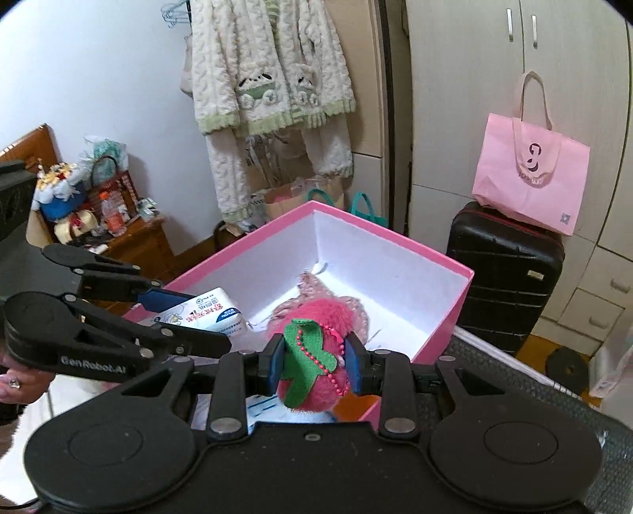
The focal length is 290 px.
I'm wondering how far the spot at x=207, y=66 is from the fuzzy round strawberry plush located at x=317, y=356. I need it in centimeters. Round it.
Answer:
That's roughly 86 cm.
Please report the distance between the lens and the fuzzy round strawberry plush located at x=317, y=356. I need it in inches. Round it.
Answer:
5 in.
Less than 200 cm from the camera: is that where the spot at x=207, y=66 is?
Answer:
yes
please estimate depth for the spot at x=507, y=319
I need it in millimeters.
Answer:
Close to 739 mm.
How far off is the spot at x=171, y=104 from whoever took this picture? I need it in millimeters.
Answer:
About 1119 mm from the camera.
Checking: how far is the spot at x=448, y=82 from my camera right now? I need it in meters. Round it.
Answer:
Its depth is about 0.67 m.
